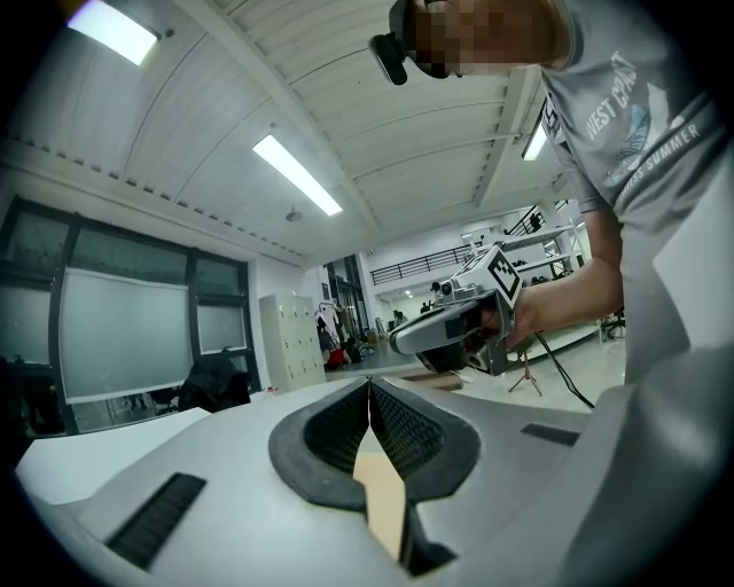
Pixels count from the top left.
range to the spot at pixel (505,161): 1.78 meters
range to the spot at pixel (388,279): 5.11 meters
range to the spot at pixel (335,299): 4.87 meters
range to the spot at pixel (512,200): 2.52 meters
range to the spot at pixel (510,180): 2.20 meters
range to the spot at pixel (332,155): 1.43 meters
